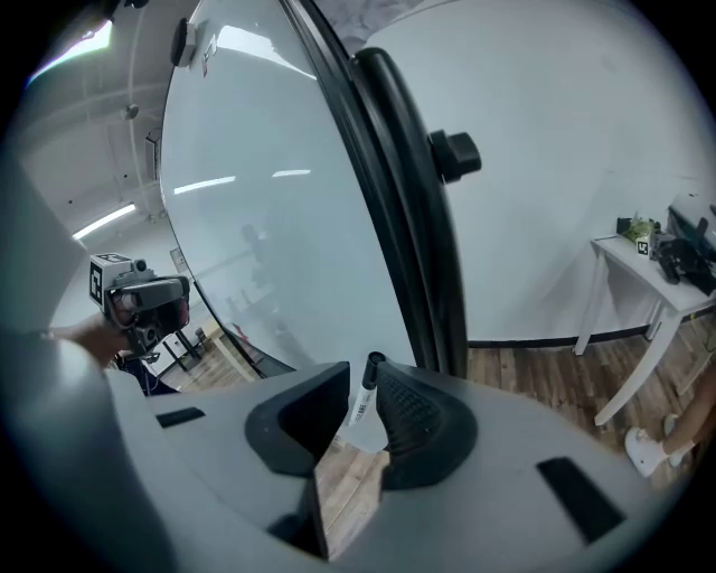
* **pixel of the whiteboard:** (281, 225)
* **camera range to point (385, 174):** 2.7 in
